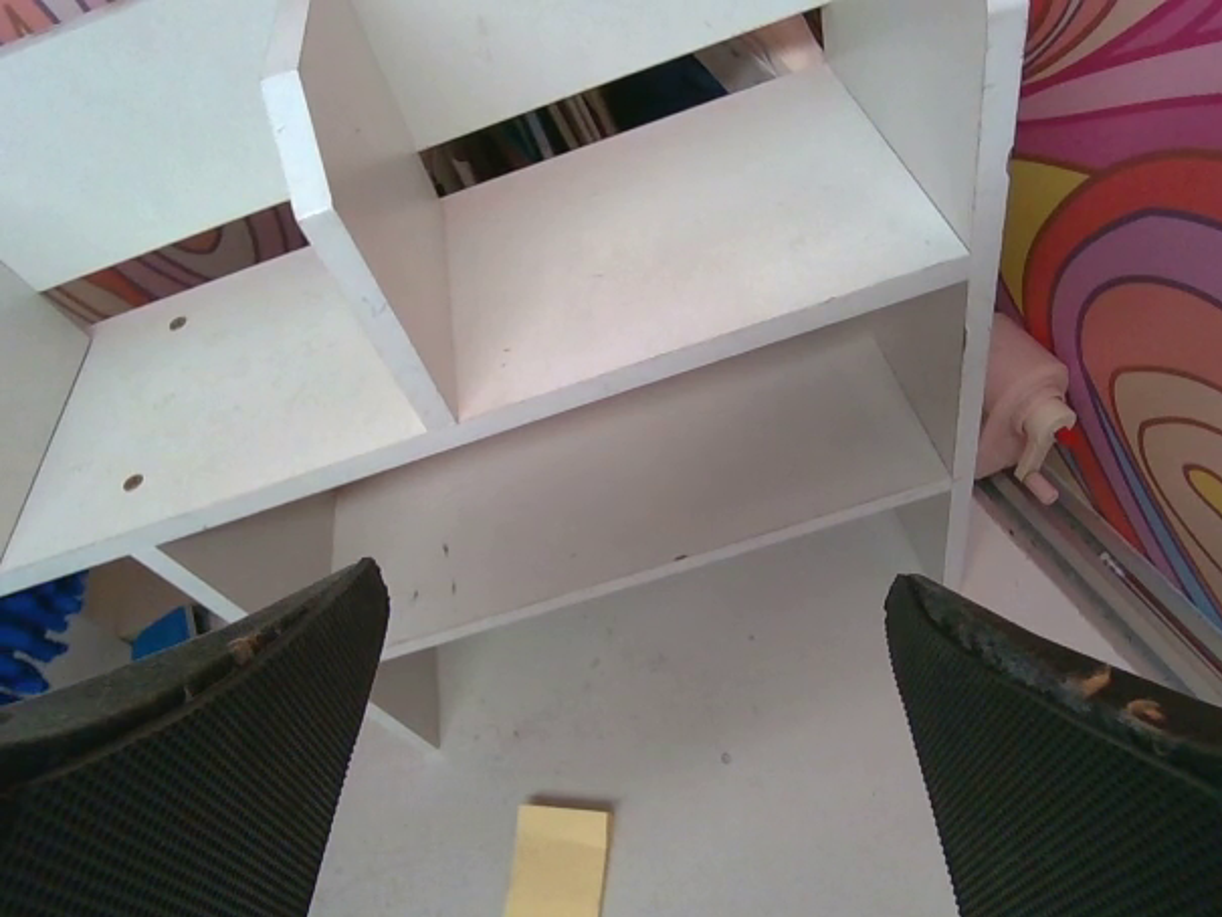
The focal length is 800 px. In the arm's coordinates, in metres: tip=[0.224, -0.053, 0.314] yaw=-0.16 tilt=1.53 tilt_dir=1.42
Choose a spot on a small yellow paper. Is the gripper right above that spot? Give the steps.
Small yellow paper: at (558, 867)
Going straight down, the gripper lands at: (805, 902)
Error right in the picture ≈ -0.127 m
Error up in the picture ≈ 0.021 m
Picture right, in the arm's axes = (cos(yaw), sin(yaw)) = (cos(-0.16), sin(-0.16)) = (0.987, -0.159)
Picture up, in the arm's axes = (-sin(yaw), cos(yaw)) = (0.159, 0.987)
Move = error right × picture right + error up × picture up = -0.127 × (0.987, -0.159) + 0.021 × (0.159, 0.987) = (-0.122, 0.041) m
Goal = tip + move = (0.224, -0.053) + (-0.122, 0.041) = (0.102, -0.012) m
Distance to move = √((-0.122)² + 0.041²) = 0.129 m
Lined up (within 0.02 m)? 0.129 ≥ 0.02, so no
